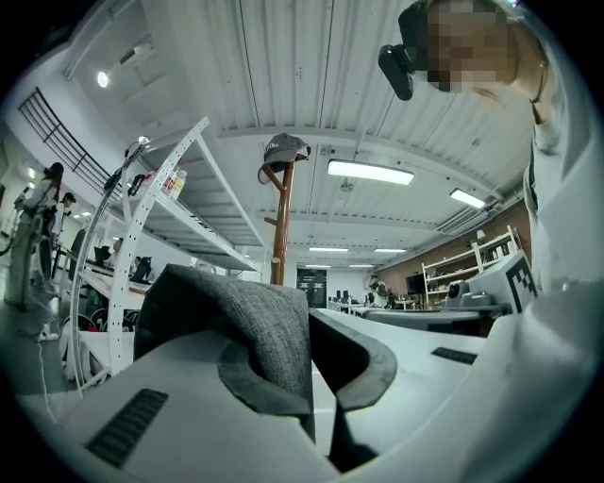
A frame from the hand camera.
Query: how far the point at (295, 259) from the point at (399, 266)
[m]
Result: 4.06 m
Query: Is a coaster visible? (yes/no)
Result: no
